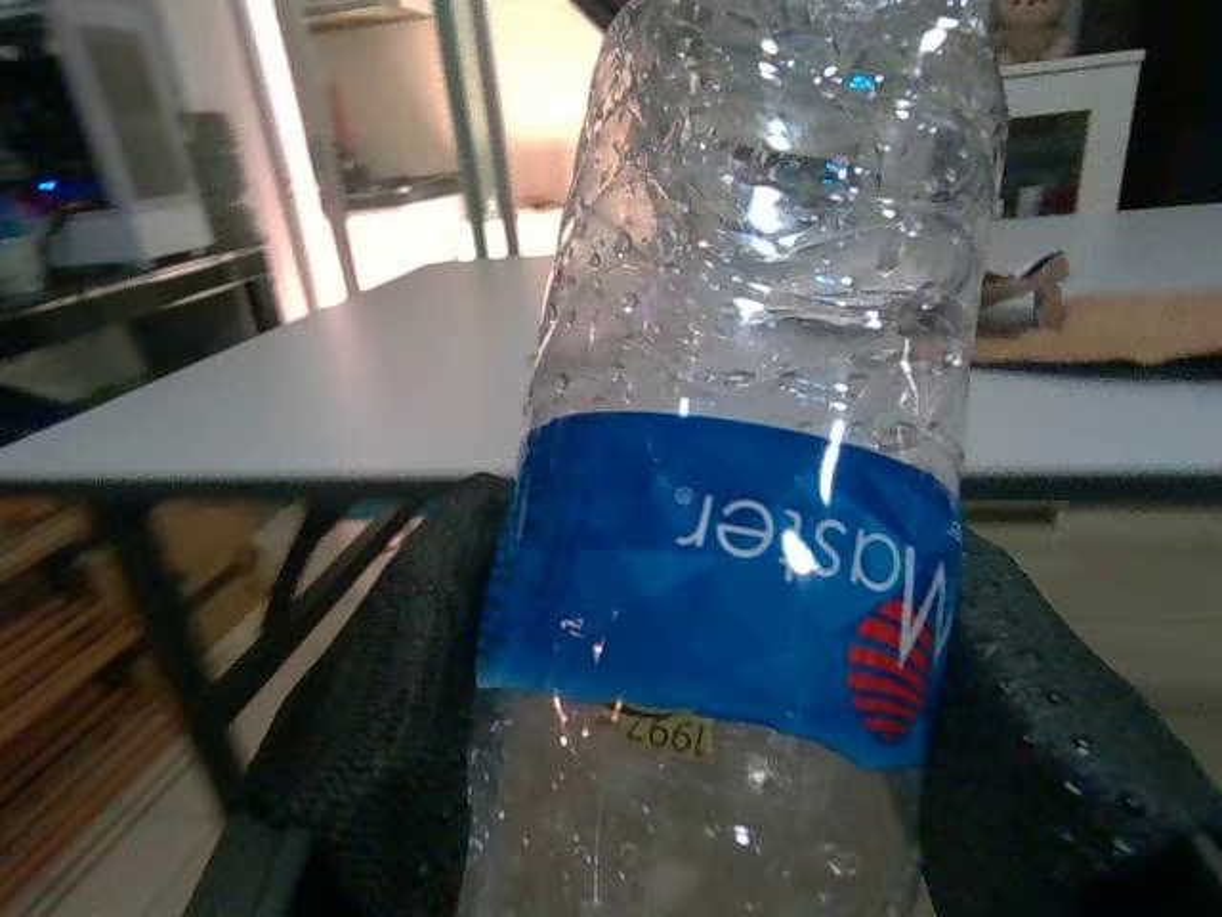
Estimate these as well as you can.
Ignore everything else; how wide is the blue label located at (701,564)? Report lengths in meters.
0.025
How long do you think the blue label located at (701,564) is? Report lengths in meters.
0.042
